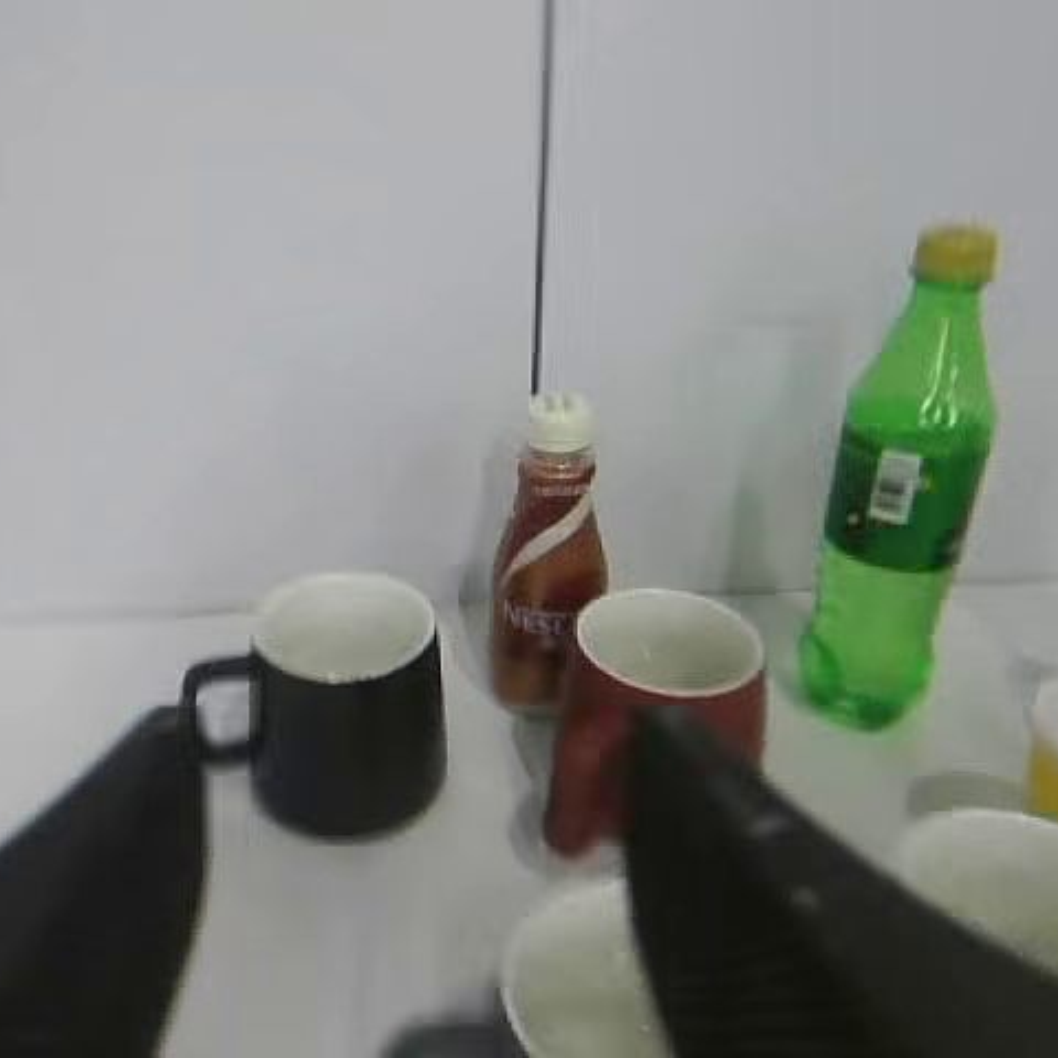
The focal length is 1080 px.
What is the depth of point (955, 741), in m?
0.527
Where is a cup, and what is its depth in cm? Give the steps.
Pixel: (347, 739)
Edge pixels: (312, 576), (312, 834)
Apparent size = 834 - 576 = 258 px
Actual size ≈ 11.2 cm
Depth = focal length × actual size / apparent size = 1080 × 11.2 / 258 = 46.9 cm
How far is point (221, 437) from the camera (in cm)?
58.1
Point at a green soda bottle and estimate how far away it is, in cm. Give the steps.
Pixel: (920, 424)
Edge pixels: (856, 725), (959, 229)
Apparent size = √((959 - 856)² + (725 - 229)²) = 507 px
Actual size ≈ 23.8 cm
Depth = focal length × actual size / apparent size = 1080 × 23.8 / 507 = 50.7 cm
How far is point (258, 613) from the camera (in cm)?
47.5
